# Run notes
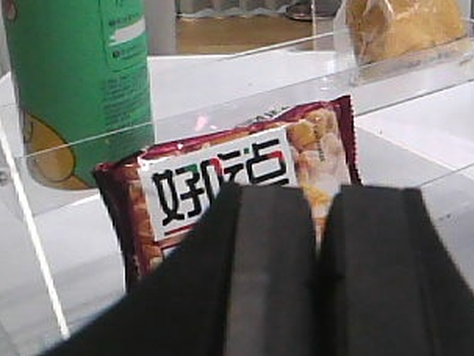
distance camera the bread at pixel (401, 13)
19.0 in
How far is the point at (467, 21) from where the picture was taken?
21.3 in
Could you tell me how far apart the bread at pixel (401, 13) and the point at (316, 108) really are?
4.8 in
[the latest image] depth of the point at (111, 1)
14.3 in
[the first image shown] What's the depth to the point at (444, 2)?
19.7 in
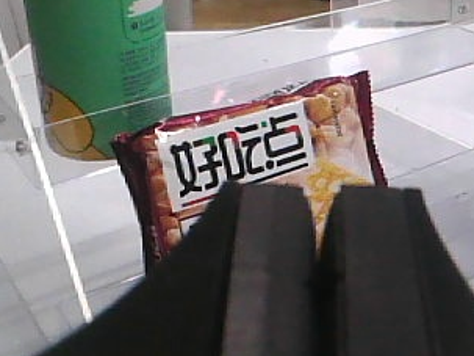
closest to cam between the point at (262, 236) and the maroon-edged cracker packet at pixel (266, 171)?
the point at (262, 236)
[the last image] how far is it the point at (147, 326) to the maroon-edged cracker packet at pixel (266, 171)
11.8 in
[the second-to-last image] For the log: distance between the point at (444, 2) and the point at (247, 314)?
18.0 in
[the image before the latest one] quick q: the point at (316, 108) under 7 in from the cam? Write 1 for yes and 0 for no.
0
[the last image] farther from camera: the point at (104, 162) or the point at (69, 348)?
the point at (104, 162)
